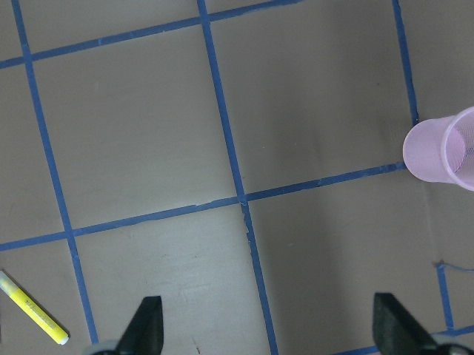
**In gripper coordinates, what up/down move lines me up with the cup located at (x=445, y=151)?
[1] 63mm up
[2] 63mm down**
1

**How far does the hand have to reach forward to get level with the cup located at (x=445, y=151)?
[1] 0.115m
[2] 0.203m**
2

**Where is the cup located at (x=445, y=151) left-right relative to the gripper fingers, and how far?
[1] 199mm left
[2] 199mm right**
2

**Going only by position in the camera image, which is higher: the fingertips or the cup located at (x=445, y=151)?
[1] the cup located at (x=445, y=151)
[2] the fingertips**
1

